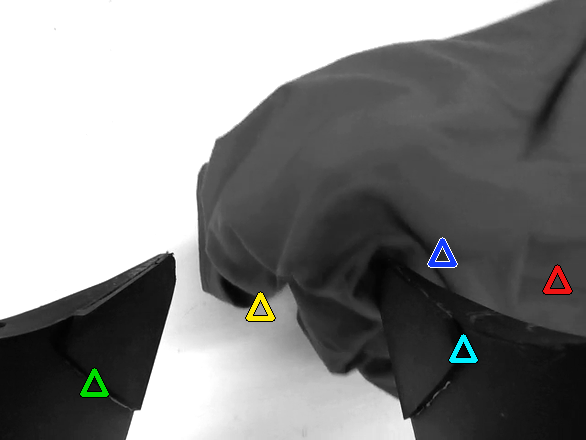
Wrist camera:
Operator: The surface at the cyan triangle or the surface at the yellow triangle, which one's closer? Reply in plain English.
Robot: Pretty sure it's the surface at the cyan triangle.
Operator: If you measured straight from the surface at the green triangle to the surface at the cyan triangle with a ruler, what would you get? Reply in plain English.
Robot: Estimated: 8.9 cm.
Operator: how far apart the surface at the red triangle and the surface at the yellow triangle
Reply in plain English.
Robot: Straight line: 16.2 cm.
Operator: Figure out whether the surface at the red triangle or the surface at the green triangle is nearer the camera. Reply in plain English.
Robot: The closer one is the surface at the green triangle.
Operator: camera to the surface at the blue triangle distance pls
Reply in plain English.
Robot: It's roughly 15.4 cm from the lens.
